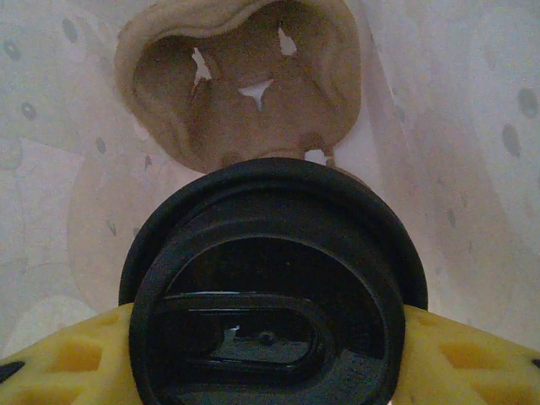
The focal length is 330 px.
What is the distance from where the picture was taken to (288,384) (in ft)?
0.269

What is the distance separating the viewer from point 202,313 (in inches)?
3.16

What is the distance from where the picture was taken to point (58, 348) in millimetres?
70

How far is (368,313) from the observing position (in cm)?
7.7

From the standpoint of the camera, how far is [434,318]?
82 millimetres

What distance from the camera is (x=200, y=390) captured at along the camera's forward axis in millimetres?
81

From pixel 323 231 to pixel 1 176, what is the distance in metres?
0.246

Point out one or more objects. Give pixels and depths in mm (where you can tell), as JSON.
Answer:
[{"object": "takeout coffee", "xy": [270, 304], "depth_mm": 77}, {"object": "brown pulp cup carrier", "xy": [245, 84]}]

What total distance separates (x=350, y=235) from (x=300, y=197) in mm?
17

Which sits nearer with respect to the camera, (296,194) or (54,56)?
(296,194)

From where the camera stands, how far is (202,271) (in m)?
0.078

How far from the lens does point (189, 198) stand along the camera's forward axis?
8.8 cm

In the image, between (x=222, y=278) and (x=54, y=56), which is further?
(x=54, y=56)

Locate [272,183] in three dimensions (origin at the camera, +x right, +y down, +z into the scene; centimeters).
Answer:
(0.0, -0.4, 8.5)

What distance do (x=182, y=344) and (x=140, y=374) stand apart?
1.2 centimetres

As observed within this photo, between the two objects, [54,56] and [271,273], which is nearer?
[271,273]

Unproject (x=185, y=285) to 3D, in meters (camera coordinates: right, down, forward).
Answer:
(-0.021, 0.021, 0.079)

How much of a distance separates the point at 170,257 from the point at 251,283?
0.065 ft
